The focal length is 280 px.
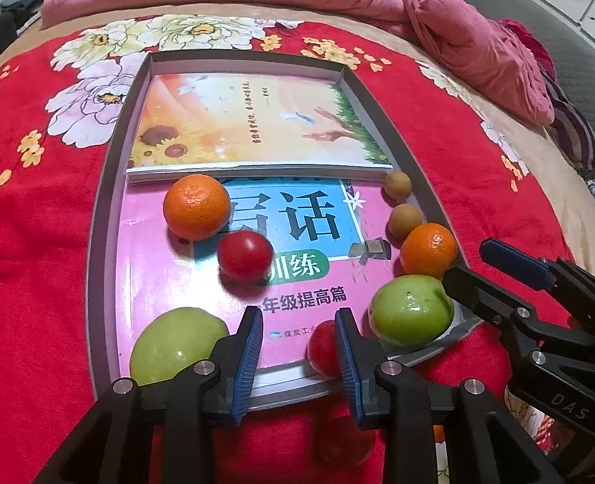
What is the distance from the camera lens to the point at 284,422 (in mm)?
124

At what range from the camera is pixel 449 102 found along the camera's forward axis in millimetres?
340

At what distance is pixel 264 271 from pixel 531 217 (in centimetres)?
35.3

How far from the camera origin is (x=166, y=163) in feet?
0.539

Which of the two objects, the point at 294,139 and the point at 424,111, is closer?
the point at 294,139

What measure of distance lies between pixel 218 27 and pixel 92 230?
0.355 m

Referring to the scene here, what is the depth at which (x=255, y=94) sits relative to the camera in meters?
0.232

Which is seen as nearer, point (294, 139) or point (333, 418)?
point (333, 418)

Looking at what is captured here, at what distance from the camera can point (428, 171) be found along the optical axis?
0.809 ft

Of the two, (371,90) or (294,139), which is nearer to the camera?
(294,139)

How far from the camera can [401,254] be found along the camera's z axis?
17.5cm

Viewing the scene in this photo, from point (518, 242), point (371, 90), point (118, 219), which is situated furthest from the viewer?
point (371, 90)

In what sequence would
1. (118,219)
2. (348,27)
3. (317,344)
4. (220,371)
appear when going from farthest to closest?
1. (348,27)
2. (118,219)
3. (317,344)
4. (220,371)

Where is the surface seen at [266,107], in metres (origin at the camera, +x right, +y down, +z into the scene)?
(-0.028, -0.119, 0.224)

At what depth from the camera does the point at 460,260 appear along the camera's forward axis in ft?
0.563

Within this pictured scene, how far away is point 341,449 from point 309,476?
2.8cm

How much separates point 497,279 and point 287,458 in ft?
0.752

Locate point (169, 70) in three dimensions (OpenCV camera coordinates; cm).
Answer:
(-13.1, -17.4, 22.0)

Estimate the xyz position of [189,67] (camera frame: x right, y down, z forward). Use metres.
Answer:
(-0.111, -0.179, 0.227)

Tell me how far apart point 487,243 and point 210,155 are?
197 millimetres

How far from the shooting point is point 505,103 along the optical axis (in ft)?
1.663

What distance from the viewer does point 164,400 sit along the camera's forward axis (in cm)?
6.3

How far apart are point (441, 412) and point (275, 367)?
9.3 cm
